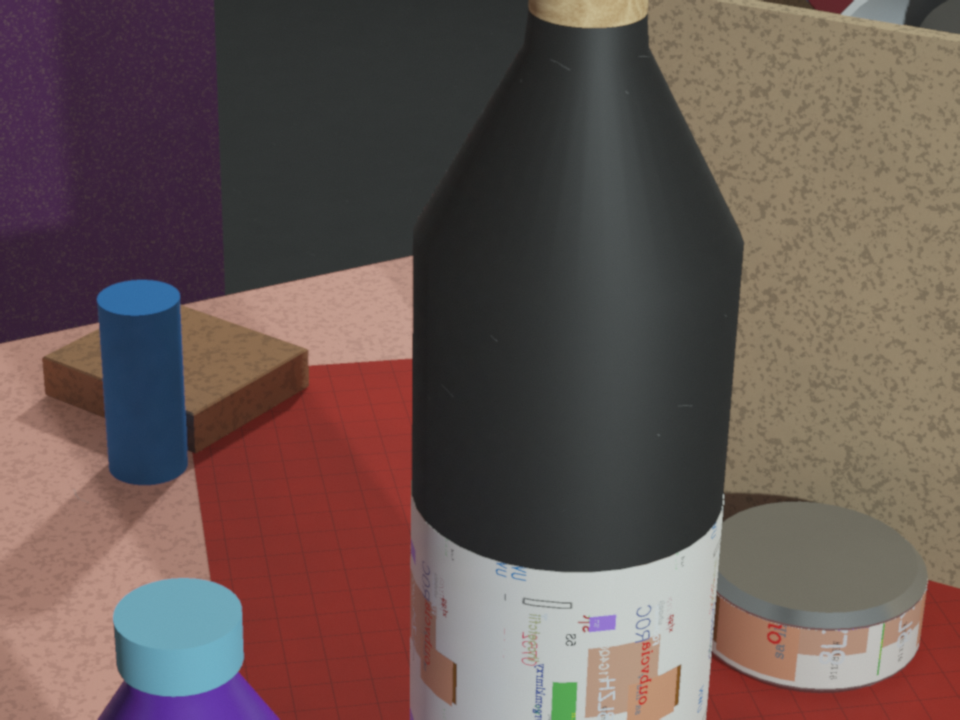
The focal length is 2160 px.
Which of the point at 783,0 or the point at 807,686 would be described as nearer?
the point at 807,686

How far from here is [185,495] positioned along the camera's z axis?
2.961ft

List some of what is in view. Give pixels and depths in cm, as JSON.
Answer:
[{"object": "cylinder", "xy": [143, 381], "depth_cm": 88.7}]

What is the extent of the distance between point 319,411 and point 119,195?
119.0cm

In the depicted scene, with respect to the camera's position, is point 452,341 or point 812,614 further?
point 812,614

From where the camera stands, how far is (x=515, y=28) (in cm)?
405.7

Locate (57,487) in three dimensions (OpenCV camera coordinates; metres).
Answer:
(-0.177, 0.054, 0.906)

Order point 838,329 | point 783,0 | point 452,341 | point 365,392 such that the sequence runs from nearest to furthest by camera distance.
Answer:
1. point 452,341
2. point 838,329
3. point 365,392
4. point 783,0

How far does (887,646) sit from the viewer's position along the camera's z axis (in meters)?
0.78

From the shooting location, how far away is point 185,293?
219.4cm

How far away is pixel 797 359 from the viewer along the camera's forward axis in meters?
0.84

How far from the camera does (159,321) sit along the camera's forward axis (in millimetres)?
878

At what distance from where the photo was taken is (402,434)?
0.95 m

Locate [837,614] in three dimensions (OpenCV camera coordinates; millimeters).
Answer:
(127, 91, 770)

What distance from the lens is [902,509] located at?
0.85m

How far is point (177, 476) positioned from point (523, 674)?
359mm

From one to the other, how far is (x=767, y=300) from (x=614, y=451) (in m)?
0.30

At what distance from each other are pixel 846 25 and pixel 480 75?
307.1cm
